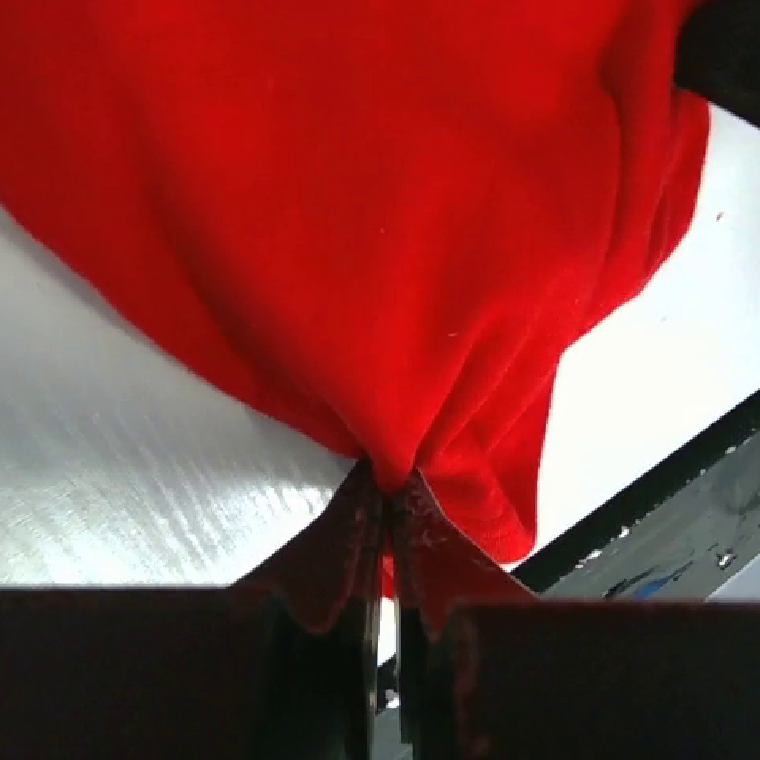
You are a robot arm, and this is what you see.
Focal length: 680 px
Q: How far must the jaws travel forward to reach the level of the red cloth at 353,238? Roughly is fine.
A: Roughly 1 centimetre
